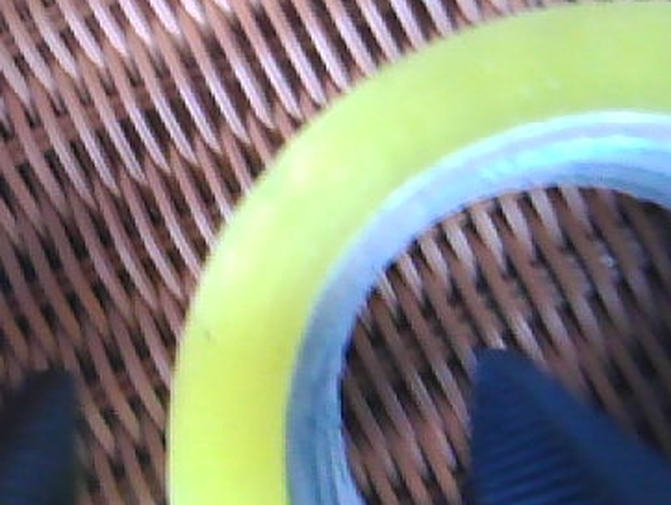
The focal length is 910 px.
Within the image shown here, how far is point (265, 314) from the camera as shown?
134mm

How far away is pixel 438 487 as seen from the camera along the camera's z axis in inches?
7.05

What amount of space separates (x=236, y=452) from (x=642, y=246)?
3.48 inches

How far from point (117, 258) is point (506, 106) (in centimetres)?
9.2

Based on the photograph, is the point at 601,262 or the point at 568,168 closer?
the point at 568,168

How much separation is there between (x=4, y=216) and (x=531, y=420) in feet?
0.420

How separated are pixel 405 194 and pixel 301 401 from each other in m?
0.034

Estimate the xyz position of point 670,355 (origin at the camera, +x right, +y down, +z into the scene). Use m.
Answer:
(0.062, 0.019, 0.175)

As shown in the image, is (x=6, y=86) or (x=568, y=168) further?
(x=6, y=86)

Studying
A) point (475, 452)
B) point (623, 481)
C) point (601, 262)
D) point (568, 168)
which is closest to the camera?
point (623, 481)

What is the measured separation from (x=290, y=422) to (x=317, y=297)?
0.72 inches

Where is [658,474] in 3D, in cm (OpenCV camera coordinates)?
(2.8, 1.9, 8.4)

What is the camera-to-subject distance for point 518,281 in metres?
0.178

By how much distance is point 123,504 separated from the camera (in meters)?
0.185

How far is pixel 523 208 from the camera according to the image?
177 mm

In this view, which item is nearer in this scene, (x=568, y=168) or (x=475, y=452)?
(x=475, y=452)

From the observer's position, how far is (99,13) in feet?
0.611

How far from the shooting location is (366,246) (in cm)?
13.5

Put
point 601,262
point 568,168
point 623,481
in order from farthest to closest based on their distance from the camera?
point 601,262 → point 568,168 → point 623,481

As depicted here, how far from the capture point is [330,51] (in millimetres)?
181

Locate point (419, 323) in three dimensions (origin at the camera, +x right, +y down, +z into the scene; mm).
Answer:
(16, 14, 179)

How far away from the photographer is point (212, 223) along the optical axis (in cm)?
18.4

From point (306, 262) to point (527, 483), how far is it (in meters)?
0.046
